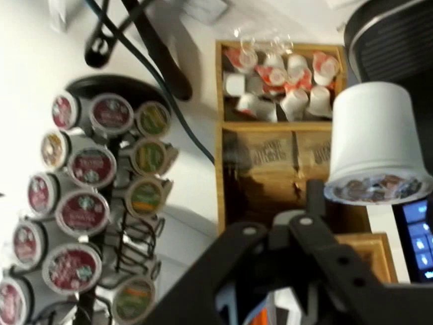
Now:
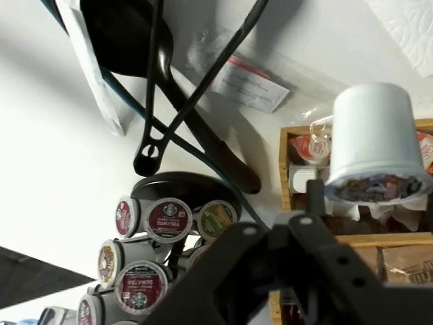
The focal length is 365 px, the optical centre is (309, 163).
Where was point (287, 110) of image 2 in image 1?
[222, 24]
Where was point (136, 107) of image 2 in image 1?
[91, 3]
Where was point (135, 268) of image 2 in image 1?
[86, 151]
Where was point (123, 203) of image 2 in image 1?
[62, 99]
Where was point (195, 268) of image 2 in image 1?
on the gripper
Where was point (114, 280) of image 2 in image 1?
[64, 162]
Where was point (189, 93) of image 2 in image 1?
out of view
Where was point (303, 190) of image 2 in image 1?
[234, 92]
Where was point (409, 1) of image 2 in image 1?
out of view
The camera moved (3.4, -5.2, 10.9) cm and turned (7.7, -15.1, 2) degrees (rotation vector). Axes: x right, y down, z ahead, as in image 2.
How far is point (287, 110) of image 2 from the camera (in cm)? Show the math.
In image 1: (222, 24)
Lens distortion: small
Without the rotation = (222, 24) rotated by (-7.7, 15.1, -2) degrees = (318, 82)
Shift in x = 318 - 287 = 31 px
Pixels from centre = 318 - 309 = 9 px
Depth = (focal length × move right - pixels from centre × move ahead) / shift = (365 × 3.4 - 9 × 10.9) / 31 = (1241 - 98.1) / 31 = 1142.9 / 31 = 36.9 cm
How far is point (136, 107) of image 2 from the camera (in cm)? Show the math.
In image 1: (91, 3)
Lens distortion: small
Without the rotation = (91, 3) rotated by (-7.7, 15.1, -2) degrees = (209, 77)
Shift in x = 209 - 136 = 73 px
Pixels from centre = 209 - 309 = -100 px
Depth = (focal length × move right - pixels from centre × move ahead) / shift = (365 × 3.4 - (-100) × 10.9) / 73 = (1241 - (-1090)) / 73 = 2331 / 73 = 31.9 cm
